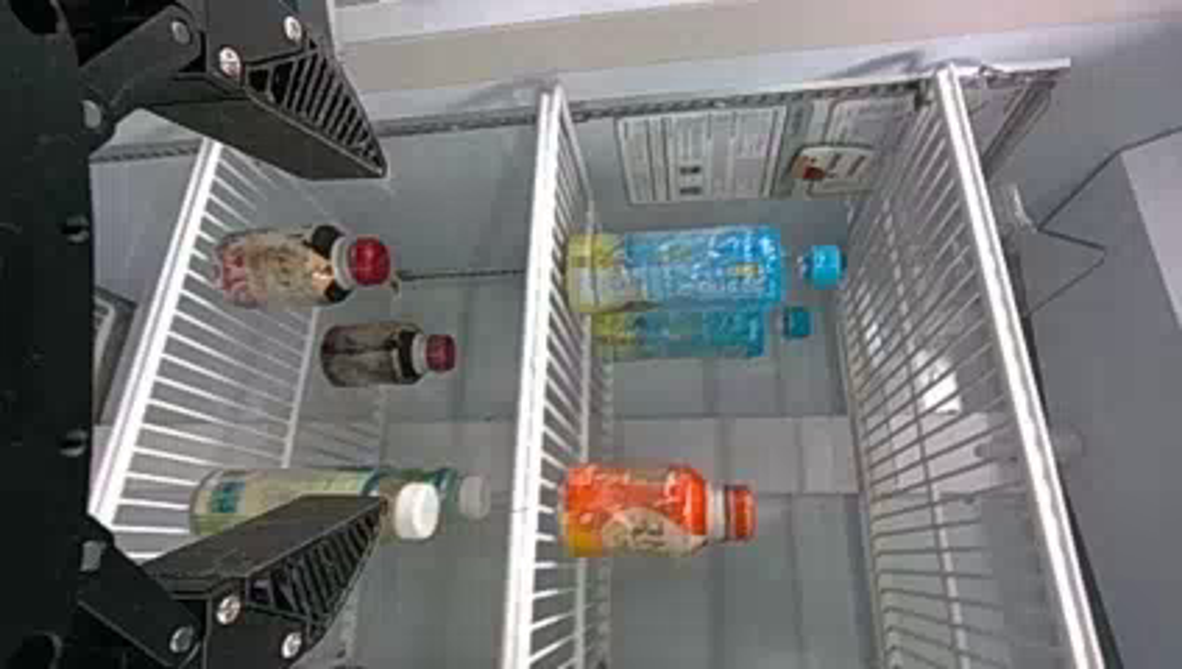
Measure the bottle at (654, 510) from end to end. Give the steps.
Real span ≈ 12.8 cm
Opposite edges: (564, 510), (754, 510)
Apparent span = 754 - 564 = 190 px
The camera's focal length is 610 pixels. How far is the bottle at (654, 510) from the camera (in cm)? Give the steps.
Depth = focal length · real span / apparent span = 610 · 12.8 / 190 = 41.1 cm
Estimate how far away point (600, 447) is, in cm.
65.1
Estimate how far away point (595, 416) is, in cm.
62.6
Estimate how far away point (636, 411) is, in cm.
72.7
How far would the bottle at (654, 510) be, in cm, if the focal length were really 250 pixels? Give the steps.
Depth = focal length · real span / apparent span = 250 · 12.8 / 190 = 16.8 cm
